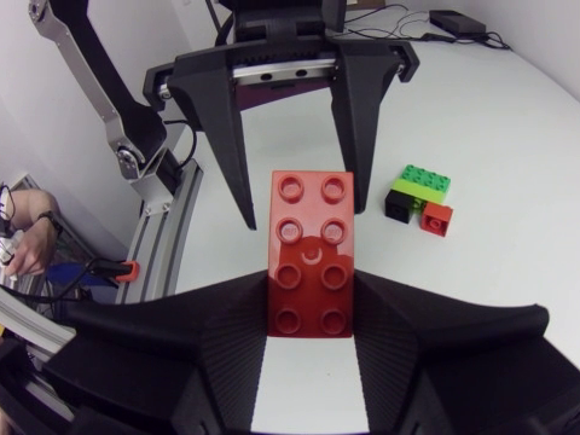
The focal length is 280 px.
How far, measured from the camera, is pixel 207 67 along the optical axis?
116mm

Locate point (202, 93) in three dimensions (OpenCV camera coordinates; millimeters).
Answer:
(-42, -56, 114)

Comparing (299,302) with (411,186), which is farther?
(411,186)

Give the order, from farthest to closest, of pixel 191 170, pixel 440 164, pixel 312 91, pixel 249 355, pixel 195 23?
pixel 195 23, pixel 312 91, pixel 191 170, pixel 440 164, pixel 249 355

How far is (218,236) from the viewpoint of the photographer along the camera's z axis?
0.38 m

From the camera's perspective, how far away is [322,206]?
0.329ft

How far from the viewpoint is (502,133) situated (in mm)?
343

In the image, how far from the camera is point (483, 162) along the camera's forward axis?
322 mm

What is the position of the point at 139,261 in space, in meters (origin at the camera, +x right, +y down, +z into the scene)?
(-0.211, 0.063, 0.341)

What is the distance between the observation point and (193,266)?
36.2cm

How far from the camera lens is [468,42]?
1.942 feet

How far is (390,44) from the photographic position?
0.13m

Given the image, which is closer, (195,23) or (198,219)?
(198,219)

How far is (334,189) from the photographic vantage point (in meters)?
0.10

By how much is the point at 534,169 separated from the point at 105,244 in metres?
1.74

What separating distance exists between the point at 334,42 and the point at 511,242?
291 millimetres

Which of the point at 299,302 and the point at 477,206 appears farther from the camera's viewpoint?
the point at 477,206

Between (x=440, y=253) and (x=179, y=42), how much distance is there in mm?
2742

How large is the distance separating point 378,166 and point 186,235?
0.30 meters

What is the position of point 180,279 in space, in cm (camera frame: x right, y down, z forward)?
(-15.2, 8.6, 35.3)

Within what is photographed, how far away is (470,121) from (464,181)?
0.16 metres

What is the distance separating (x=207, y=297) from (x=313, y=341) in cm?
22.6

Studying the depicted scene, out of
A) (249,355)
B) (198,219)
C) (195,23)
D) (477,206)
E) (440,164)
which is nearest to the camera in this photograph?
(249,355)
